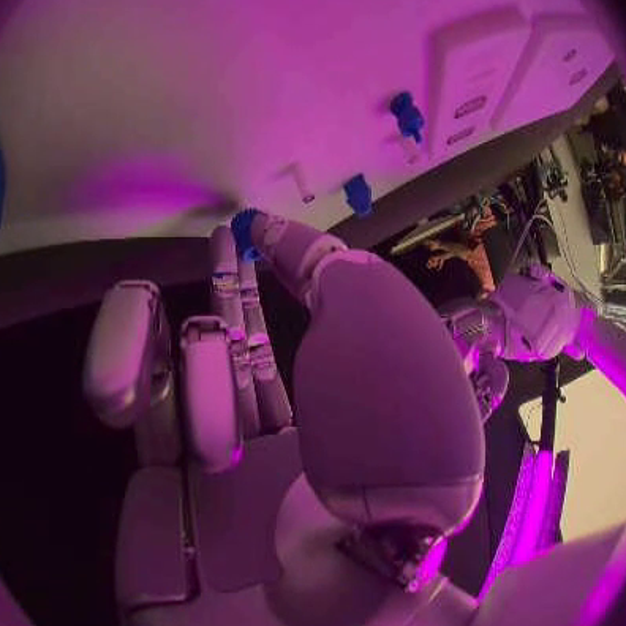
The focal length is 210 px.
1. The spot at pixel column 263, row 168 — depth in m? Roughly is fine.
0.10 meters
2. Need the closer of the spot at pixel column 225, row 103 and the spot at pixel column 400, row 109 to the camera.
the spot at pixel column 225, row 103
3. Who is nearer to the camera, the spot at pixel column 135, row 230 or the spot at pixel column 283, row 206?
the spot at pixel column 135, row 230
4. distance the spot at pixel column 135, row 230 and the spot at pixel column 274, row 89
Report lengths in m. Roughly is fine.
0.09 meters
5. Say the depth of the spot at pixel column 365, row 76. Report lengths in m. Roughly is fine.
0.07 meters
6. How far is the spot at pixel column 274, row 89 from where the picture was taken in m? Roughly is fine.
0.06 meters
